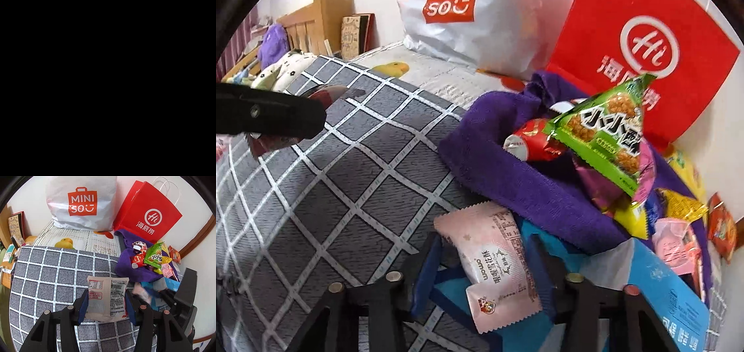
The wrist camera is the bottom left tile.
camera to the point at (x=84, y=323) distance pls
It's roughly 13.2 centimetres from the lens.

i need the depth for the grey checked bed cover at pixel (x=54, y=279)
Its depth is about 15.2 centimetres.

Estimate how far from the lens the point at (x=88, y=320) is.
About 13.8 centimetres from the camera.

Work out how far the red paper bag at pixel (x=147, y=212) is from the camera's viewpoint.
Looks like 23.7 centimetres.

